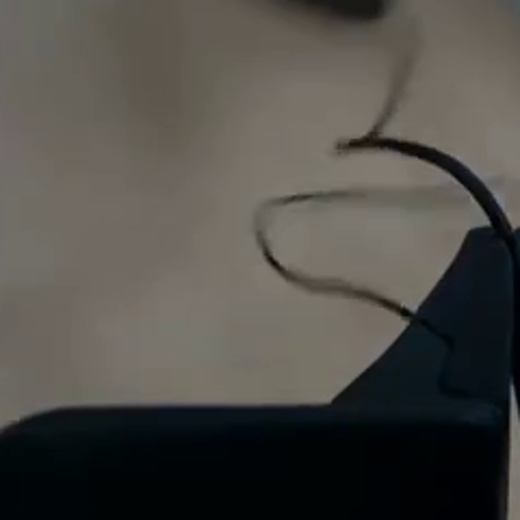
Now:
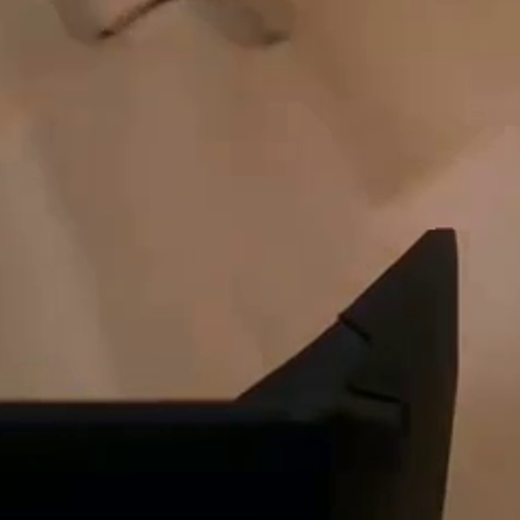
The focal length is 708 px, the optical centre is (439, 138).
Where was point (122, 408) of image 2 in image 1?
on the gripper
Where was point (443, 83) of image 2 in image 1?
out of view
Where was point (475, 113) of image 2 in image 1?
out of view
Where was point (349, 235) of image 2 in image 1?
out of view
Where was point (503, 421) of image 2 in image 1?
out of view
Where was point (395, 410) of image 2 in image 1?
on the gripper
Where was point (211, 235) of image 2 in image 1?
out of view
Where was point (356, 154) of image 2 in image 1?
out of view
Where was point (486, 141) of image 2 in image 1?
out of view
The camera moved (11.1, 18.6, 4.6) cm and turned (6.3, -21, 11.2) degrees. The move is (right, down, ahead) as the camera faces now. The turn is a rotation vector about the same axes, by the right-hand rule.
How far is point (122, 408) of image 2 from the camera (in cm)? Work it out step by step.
Same point in image 1: it moves with the camera, so can't triangulate
Estimated depth ≈ 3.6 cm
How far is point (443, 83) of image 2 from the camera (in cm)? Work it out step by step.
Same point in image 1: out of view, so can't triangulate
Estimated depth ≈ 18.2 cm
